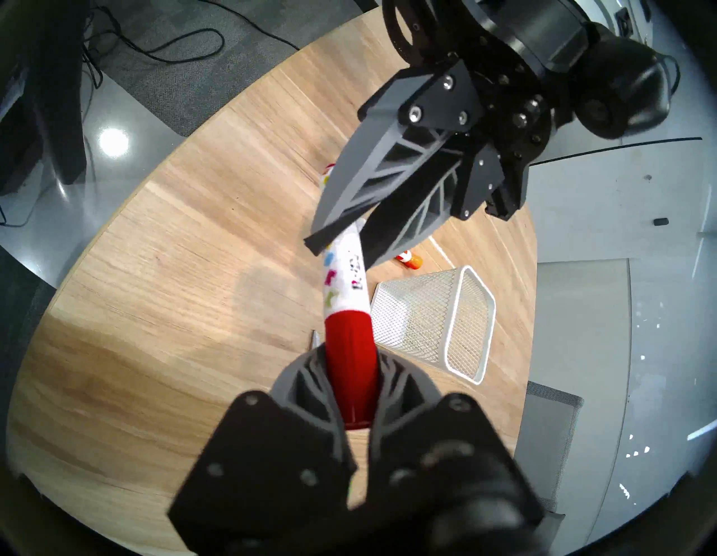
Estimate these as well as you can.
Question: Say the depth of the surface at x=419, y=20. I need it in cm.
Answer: 9.3 cm

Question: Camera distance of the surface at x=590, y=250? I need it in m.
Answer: 2.197 m

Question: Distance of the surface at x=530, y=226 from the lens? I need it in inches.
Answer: 35.6 in

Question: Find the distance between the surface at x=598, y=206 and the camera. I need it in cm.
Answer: 180.4 cm

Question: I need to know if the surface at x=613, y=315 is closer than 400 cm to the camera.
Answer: yep

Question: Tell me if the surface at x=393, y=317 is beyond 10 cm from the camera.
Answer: yep

